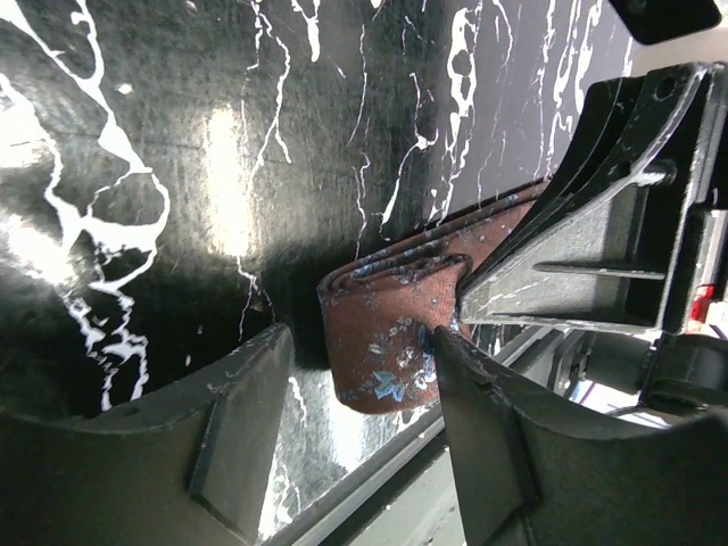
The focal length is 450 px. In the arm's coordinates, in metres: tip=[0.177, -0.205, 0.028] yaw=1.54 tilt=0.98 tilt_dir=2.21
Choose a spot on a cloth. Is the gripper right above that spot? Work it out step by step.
Cloth: pixel (385, 302)
Where the gripper would land: (359, 334)
Gap right in the image ≈ 0.008 m
Gap up in the image ≈ 0.010 m
Image right, in the arm's axes = (cos(yaw), sin(yaw)) = (cos(1.54), sin(1.54)) = (0.031, 1.000)
Image up, in the arm's axes = (-sin(yaw), cos(yaw)) = (-1.000, 0.031)
Move = gap right × image right + gap up × image up = 0.008 × (0.031, 1.000) + 0.010 × (-1.000, 0.031) = (-0.010, 0.008) m
Target = tip + move = (0.177, -0.205) + (-0.010, 0.008) = (0.167, -0.197) m
Length of the move = √((-0.010)² + 0.008²) = 0.013 m
Lined up (within 0.02 m)? 0.013 < 0.02, so yes
